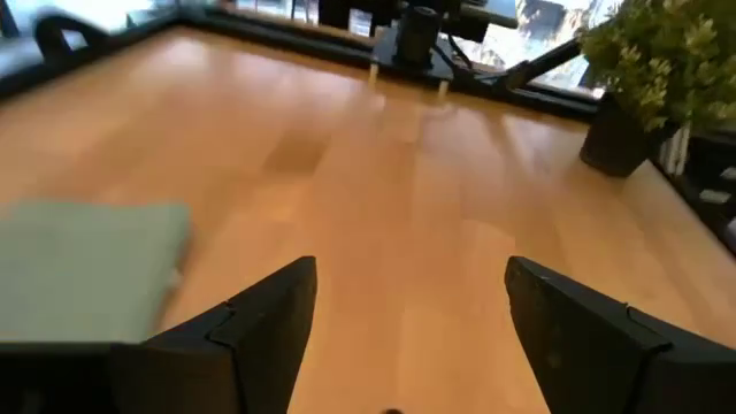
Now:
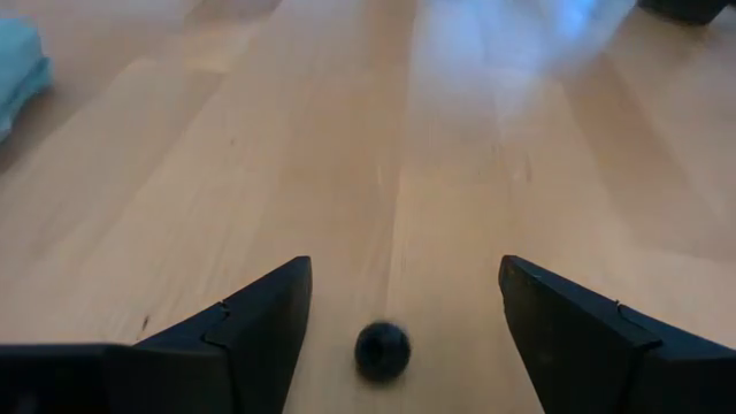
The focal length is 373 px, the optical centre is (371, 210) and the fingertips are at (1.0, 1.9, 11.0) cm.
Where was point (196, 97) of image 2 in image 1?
[274, 243]
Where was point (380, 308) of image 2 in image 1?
[390, 400]
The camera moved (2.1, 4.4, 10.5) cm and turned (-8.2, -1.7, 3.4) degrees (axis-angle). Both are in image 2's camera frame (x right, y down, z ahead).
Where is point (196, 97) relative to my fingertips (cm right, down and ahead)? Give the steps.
Match in image 1: (274, 243)
Lens distortion: small
Without the rotation = (274, 243) rotated by (8.2, 1.7, -3.4) degrees = (287, 195)
Parallax in y = 195 - 97 = 98 px
Pixels from centre = 195 - 210 = -15 px
Depth = (focal length × move down - pixels from centre × move ahead) / parallax = (373 × 4.4 - (-15) × 10.5) / 98 = (1641.2 - (-157.5)) / 98 = 1798.7 / 98 = 18.4 cm
Right of the camera = (x - centre x) × depth / focal length = (196 - 371) × 18.4 / 373 = -8.6 cm
Down from the camera = (y - centre y) × depth / focal length = (97 - 210) × 18.4 / 373 = -5.6 cm
Offset = (right, down, depth) - fingertips = (-8.6, -5.6, 18.4) - (1.0, 1.9, 11.0) = (-9.6, -7.5, 7.4) cm
Is that point where the fingertips would close? no
